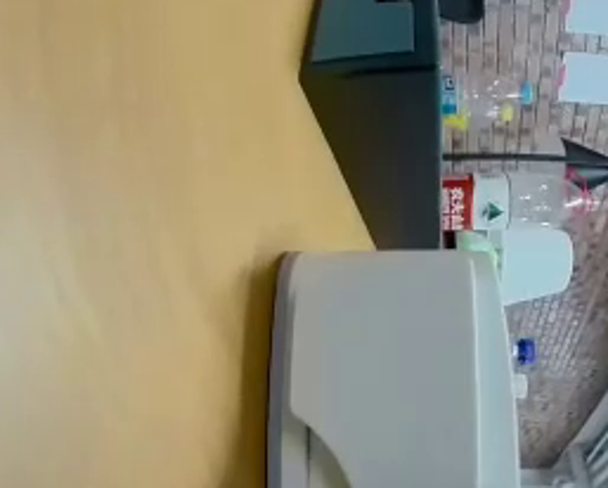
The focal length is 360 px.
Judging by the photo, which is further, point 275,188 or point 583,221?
point 583,221

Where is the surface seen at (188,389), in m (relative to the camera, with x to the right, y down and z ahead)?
(-0.031, 0.036, 0.088)

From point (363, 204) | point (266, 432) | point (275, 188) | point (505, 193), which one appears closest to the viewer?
point (266, 432)

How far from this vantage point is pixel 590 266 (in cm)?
153.2

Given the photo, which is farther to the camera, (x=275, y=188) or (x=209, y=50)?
(x=275, y=188)

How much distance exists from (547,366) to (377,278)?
263.2cm

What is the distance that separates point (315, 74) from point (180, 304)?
132 mm

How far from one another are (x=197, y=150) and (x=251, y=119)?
37mm

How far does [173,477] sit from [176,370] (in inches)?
1.01

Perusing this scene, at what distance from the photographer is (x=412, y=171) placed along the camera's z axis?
23.3cm

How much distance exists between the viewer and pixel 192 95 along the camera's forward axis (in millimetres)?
100

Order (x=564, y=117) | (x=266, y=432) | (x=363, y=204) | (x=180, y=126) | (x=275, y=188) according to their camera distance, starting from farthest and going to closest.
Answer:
(x=564, y=117) > (x=363, y=204) > (x=275, y=188) > (x=266, y=432) > (x=180, y=126)

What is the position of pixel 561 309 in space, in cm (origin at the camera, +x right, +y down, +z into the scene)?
(151.8, 34.6, 173.1)

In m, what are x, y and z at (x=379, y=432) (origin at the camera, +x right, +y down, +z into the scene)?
(0.020, 0.055, 0.093)

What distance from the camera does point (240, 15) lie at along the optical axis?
0.123m

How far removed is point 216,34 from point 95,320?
9.0 cm

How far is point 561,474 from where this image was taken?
8.190 feet

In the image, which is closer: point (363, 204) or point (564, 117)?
point (363, 204)

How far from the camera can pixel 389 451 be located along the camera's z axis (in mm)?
90

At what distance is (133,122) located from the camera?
0.262 ft

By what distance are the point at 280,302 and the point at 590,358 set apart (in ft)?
8.912

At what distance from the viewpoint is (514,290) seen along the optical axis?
638 mm

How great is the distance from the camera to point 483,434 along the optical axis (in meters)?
0.089
